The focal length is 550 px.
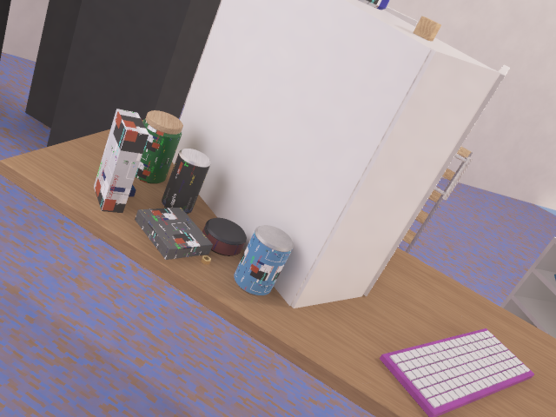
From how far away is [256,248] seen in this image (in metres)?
0.942

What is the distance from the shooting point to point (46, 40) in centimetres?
248.1

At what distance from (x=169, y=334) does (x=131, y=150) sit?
3.255ft

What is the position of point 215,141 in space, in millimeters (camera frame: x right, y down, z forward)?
(-134, -143, 1165)

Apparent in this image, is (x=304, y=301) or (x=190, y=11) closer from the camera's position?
(x=304, y=301)

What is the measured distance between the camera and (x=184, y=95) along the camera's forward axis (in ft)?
7.393

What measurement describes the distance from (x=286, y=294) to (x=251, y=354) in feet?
3.111

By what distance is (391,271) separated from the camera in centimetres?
127.7

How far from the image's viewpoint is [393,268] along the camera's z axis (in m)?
1.295

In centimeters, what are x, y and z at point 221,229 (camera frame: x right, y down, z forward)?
(-11.0, 4.1, 105.4)

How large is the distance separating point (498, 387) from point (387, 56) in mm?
642

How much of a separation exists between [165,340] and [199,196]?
0.751 meters

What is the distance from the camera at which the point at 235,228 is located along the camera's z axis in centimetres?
108.2

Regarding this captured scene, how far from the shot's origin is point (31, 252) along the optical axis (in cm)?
185.8

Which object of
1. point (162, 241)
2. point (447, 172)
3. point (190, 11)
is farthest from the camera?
point (447, 172)

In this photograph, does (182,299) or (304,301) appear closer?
(304,301)

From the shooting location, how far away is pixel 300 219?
0.978 m
